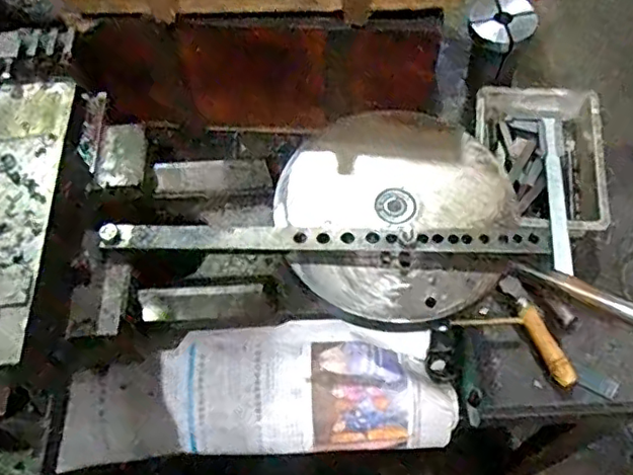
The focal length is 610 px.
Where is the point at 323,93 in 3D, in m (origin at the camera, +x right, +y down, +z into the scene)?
(0.007, -0.142, 0.601)

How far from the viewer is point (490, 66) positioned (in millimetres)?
705

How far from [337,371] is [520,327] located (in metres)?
0.178

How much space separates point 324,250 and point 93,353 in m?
0.184

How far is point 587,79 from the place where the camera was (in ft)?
6.227

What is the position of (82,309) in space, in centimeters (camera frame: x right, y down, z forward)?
(-17.4, 5.3, 45.4)

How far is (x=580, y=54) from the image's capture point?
189.3 centimetres

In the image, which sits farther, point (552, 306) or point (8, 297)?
point (552, 306)

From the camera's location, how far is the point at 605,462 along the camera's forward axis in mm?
1192

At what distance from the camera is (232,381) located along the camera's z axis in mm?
531

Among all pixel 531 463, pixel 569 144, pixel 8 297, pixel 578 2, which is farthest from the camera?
pixel 578 2

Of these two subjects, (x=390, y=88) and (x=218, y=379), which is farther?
(x=390, y=88)

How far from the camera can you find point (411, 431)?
1.716ft

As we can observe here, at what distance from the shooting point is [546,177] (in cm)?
61.2

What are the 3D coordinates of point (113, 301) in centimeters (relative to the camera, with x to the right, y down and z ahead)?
(-15.1, 4.8, 45.6)

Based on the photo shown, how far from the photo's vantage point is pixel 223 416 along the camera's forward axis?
529 mm

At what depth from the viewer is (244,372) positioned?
53.0 centimetres

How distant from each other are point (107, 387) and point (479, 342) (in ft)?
1.103

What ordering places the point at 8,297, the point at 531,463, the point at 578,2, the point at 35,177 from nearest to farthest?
1. the point at 8,297
2. the point at 35,177
3. the point at 531,463
4. the point at 578,2

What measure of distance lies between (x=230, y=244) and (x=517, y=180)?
0.325 metres

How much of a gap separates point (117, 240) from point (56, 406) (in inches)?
4.95

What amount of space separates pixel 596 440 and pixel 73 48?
1175 millimetres

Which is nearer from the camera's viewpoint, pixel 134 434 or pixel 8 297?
pixel 8 297
